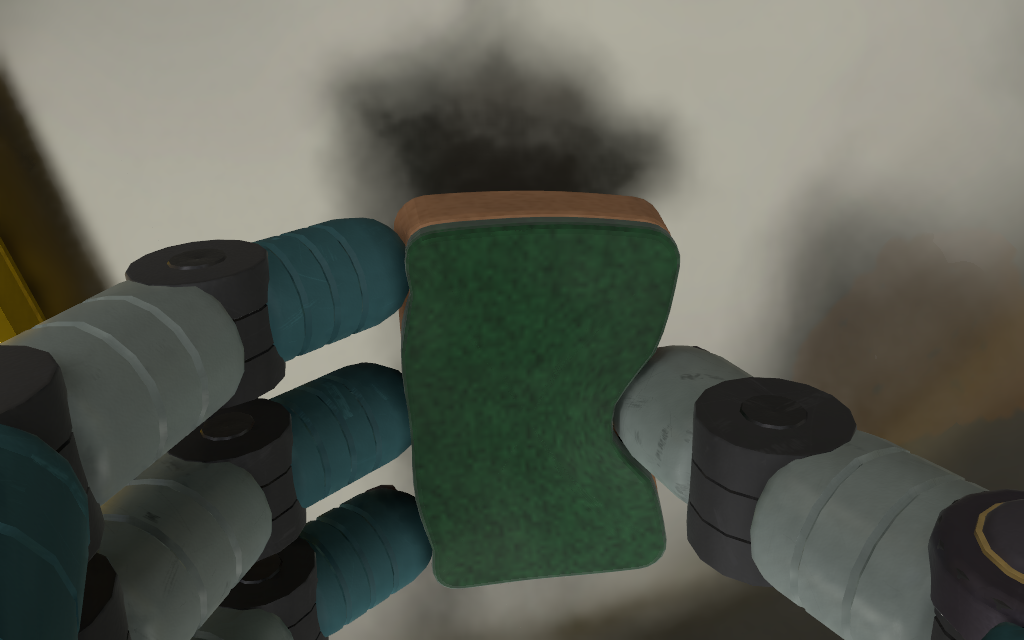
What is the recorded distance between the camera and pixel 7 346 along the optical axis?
120 mm

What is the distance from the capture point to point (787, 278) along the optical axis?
294mm

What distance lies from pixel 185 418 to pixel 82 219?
17.8cm

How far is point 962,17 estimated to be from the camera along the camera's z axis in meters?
0.26

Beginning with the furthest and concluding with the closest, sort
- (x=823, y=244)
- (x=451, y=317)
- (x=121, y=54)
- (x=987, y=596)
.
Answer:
(x=823, y=244) → (x=121, y=54) → (x=451, y=317) → (x=987, y=596)

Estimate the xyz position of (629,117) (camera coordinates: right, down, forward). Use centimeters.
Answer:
(3.9, -6.7, 27.1)

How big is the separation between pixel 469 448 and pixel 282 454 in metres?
0.04

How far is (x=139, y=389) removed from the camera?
0.412 ft

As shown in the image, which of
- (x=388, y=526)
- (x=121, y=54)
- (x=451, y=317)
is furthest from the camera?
(x=121, y=54)

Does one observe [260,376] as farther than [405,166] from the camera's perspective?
No

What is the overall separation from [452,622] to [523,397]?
198 millimetres

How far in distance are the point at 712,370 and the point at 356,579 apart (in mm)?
96

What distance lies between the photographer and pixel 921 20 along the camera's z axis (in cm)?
26.1

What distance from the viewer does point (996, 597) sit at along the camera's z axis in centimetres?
11.4

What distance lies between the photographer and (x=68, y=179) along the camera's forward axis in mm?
275

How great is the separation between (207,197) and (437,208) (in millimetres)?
125

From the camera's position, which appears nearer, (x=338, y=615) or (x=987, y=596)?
(x=987, y=596)

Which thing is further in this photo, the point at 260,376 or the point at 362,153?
the point at 362,153

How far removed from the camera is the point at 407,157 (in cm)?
27.4

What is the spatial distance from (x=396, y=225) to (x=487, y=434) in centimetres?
5.4

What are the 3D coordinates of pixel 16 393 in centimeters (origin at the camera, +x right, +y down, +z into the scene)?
(-6.4, 1.0, 10.7)

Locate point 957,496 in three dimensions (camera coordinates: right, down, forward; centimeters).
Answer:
(7.4, 2.9, 13.6)

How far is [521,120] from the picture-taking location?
27.0cm
